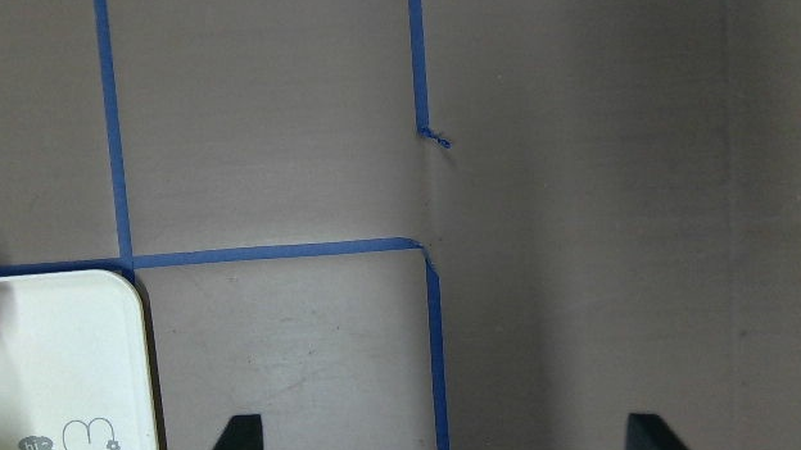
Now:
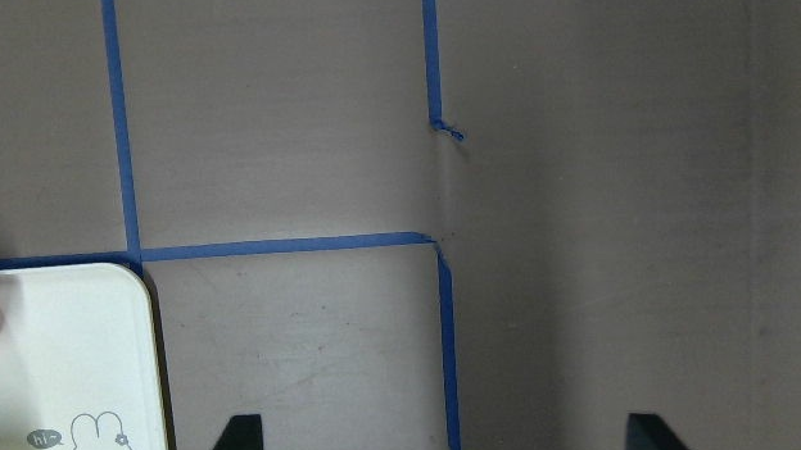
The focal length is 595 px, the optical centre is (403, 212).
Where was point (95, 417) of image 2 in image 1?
[87, 423]
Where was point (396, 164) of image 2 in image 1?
[384, 171]
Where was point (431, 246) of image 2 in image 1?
[420, 251]
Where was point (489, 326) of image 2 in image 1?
[477, 330]
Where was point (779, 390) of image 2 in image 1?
[760, 391]
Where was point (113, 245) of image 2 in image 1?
[105, 252]
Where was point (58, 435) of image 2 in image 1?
[49, 441]
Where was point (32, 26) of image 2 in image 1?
[27, 37]
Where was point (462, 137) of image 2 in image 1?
[449, 145]
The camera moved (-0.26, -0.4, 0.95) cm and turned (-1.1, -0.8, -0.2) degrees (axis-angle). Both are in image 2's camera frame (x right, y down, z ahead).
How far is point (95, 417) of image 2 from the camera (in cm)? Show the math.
Same point in image 1: (87, 423)
Lens distortion: small
With the camera's turn undone = (87, 423) rotated by (1.1, 0.8, 0.2) degrees = (99, 408)
Disparity in y = 408 - 417 = -9 px, too small to triangulate
Estimated depth ≈ 47.7 cm
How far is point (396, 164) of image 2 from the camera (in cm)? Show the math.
Same point in image 1: (384, 171)
Lens distortion: small
With the camera's turn undone = (384, 171) rotated by (1.1, 0.8, 0.2) degrees = (392, 159)
Disparity in y = 159 - 164 = -5 px, too small to triangulate
Estimated depth ≈ 45.6 cm
